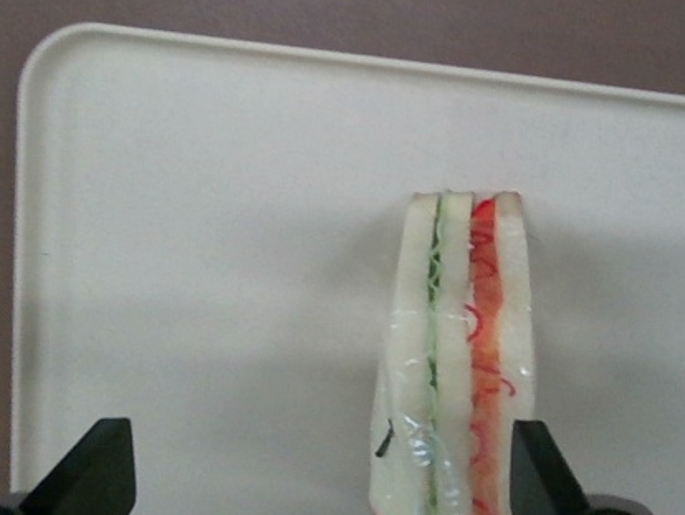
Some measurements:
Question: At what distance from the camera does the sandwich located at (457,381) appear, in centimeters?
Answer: About 21.3 centimeters.

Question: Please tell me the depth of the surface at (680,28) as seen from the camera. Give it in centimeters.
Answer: About 24.9 centimeters.

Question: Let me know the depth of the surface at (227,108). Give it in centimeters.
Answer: About 27.5 centimeters.

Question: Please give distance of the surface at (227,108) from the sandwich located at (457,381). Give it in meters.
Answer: About 0.150 meters.

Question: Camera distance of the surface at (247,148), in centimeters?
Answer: About 27.8 centimeters.

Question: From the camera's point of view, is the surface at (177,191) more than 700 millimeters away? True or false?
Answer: False.

